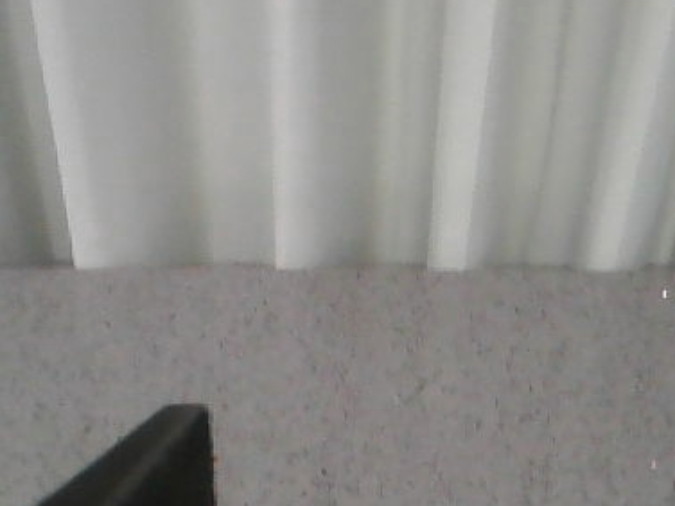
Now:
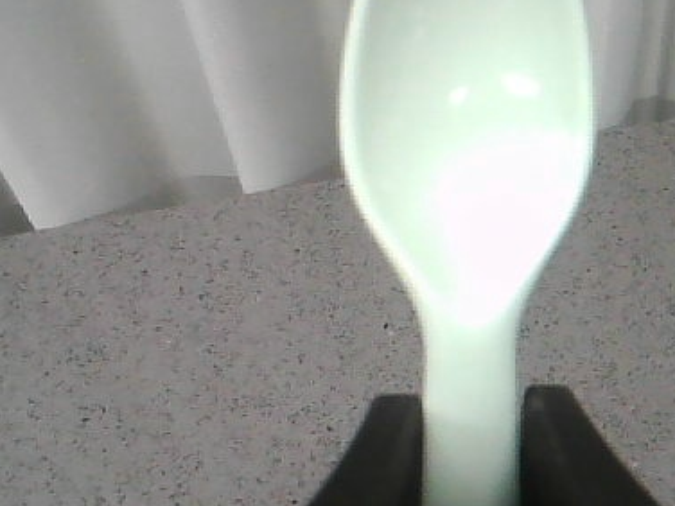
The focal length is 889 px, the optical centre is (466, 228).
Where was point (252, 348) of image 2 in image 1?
[261, 393]
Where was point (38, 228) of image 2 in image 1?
[79, 267]
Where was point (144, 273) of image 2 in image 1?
[171, 316]
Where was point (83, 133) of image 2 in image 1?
[146, 186]
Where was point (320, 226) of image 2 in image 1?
[343, 304]
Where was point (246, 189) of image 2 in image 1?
[281, 263]
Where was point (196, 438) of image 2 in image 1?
hidden
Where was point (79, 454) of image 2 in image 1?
[75, 457]
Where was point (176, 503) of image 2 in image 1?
out of view
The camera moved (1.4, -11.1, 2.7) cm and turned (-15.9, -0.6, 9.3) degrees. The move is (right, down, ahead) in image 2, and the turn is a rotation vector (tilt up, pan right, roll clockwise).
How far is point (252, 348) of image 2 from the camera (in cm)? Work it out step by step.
Match in image 1: (261, 393)
Lens distortion: small
With the camera's turn undone = (261, 393) rotated by (15.9, 0.6, -9.3) degrees = (283, 175)
Disparity in y = 175 - 348 = -173 px
Pixels from centre = 175 - 228 = -53 px
Depth = (focal length · move down - pixels from centre · move ahead) / disparity = (889 · (-11.1) - (-53) · 2.7) / (-173) = (-9867.9 - (-143.1)) / (-173) = -9724.8 / (-173) = 56.2 cm
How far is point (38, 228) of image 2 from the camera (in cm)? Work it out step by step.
Match in image 1: (79, 267)
Lens distortion: small
With the camera's turn undone = (79, 267) rotated by (15.9, 0.6, -9.3) degrees = (75, 81)
Disparity in y = 81 - 228 = -147 px
Pixels from centre = 81 - 228 = -147 px
Depth = (focal length · move down - pixels from centre · move ahead) / disparity = (889 · (-11.1) - (-147) · 2.7) / (-147) = (-9867.9 - (-396.9)) / (-147) = -9471 / (-147) = 64.4 cm
